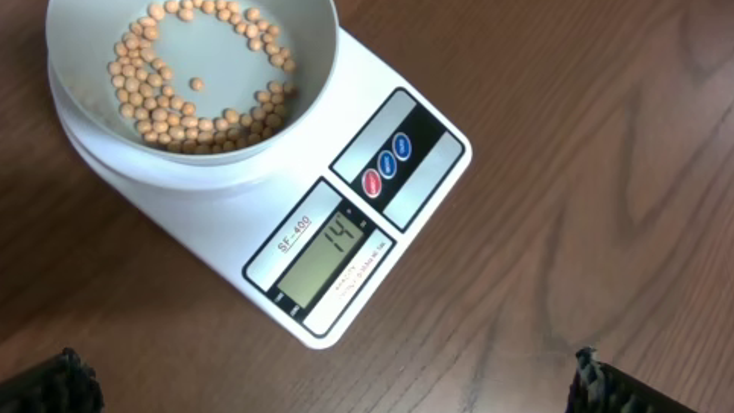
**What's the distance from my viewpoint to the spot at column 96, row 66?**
221 millimeters

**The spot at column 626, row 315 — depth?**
313 millimeters

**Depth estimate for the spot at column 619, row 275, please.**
319 millimeters

